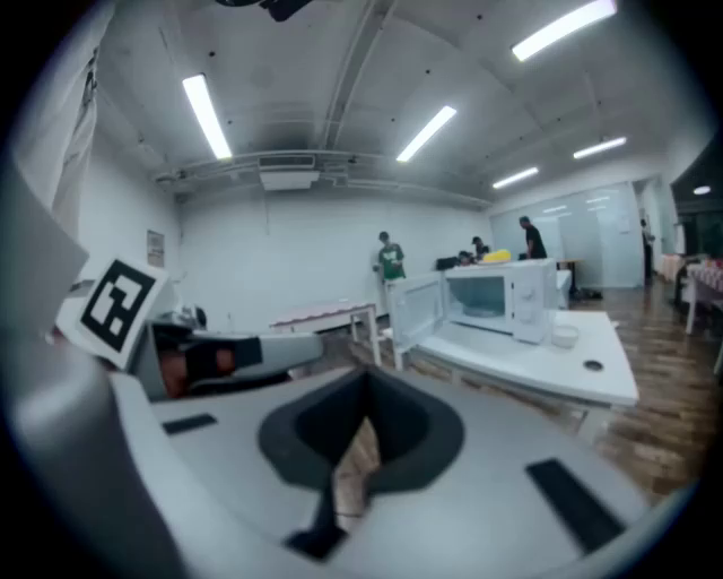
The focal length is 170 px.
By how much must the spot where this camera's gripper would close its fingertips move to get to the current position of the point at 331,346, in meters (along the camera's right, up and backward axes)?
(-0.509, -0.871, -2.402)

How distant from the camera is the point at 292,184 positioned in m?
2.717

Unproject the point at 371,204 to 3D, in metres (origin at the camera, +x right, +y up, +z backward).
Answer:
(0.134, 1.859, -3.624)

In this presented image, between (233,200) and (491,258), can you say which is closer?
(491,258)

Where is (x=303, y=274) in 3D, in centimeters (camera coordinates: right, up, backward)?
(-117.3, 23.2, -311.9)

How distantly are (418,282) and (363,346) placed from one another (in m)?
1.978

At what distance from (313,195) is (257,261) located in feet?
5.692

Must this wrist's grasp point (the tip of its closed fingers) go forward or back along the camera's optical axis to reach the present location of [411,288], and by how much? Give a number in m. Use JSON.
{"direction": "forward", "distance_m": 0.496}

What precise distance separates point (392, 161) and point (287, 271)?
3373mm

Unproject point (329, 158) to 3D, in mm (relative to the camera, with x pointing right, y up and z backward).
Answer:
(-691, 2461, -2806)

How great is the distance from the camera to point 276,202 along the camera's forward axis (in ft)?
9.566

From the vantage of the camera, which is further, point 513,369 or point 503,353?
point 503,353

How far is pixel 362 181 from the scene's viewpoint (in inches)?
115.68

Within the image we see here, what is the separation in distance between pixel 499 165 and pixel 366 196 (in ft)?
12.993

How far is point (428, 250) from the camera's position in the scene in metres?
4.161

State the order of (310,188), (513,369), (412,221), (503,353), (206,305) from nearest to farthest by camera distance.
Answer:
(513,369) < (503,353) < (206,305) < (310,188) < (412,221)

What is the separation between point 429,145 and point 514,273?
168.33 inches

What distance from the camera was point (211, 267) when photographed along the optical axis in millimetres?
2502

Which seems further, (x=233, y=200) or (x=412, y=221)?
(x=412, y=221)

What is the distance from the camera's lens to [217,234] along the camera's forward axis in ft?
8.286

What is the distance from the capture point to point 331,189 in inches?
130.19

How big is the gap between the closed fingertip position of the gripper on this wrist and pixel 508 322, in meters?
0.653

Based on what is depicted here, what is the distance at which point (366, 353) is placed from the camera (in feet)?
7.068

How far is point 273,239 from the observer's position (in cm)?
292.2

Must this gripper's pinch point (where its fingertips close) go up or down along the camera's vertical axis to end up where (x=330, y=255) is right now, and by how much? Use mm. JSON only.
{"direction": "up", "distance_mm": 677}

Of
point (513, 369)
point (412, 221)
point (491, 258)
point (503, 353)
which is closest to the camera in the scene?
point (513, 369)

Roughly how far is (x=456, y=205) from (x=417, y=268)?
2671 millimetres
